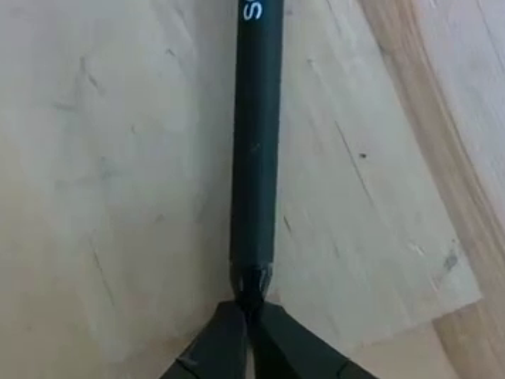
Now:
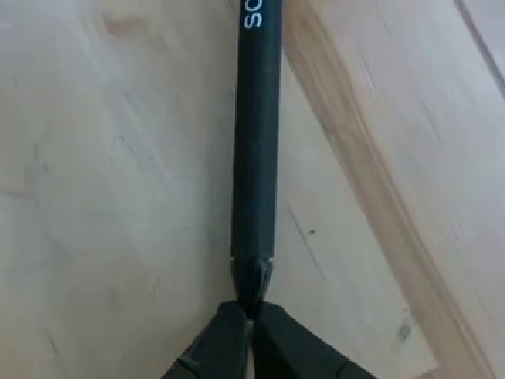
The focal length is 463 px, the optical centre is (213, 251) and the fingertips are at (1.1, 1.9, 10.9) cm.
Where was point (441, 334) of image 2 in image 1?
[488, 266]
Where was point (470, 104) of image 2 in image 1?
out of view
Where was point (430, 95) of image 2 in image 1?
[495, 21]
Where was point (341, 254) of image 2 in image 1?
[390, 182]
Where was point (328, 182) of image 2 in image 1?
[381, 106]
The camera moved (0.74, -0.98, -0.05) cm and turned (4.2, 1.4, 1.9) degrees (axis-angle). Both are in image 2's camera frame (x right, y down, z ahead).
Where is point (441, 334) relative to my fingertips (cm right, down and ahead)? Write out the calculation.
In image 1: (488, 266)
Lens distortion: small
Corrected for the turn = (488, 266) rotated by (-4.2, -1.4, -1.9) degrees = (475, 291)
Disparity in y = 291 - 334 = -43 px
Pixels from centre = 291 - 251 = 40 px
Depth = (focal length * move down - pixels from centre * move ahead) / disparity = (463 * (-0.98) - 40 * (-0.05)) / (-43) = (-453.74 - (-2)) / (-43) = -451.74 / (-43) = 10.5 cm
Right of the camera = (x - centre x) * depth / focal length = (441 - 213) * 10.5 / 463 = 5.2 cm
Down from the camera = (y - centre y) * depth / focal length = (334 - 251) * 10.5 / 463 = 1.9 cm
From the fingertips = (right, down, depth) - fingertips = (5.2, 1.9, 10.5) - (1.1, 1.9, 10.9) = (4.1, 0.0, -0.4) cm
Between the fingers? maybe
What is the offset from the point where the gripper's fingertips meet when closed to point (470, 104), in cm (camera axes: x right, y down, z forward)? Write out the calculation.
In image 1: out of view, so can't triangulate
Depth by eye ~ 10.5 cm
Right of the camera = (x - centre x) * depth / focal length = (470 - 213) * 10.5 / 463 = 5.8 cm
Down from the camera = (y - centre y) * depth / focal length = (104 - 251) * 10.5 / 463 = -3.3 cm
From the fingertips = (right, down, depth) - fingertips = (5.8, -3.3, 10.5) - (1.1, 1.9, 10.9) = (4.7, -5.2, -0.4) cm
Between the fingers? no
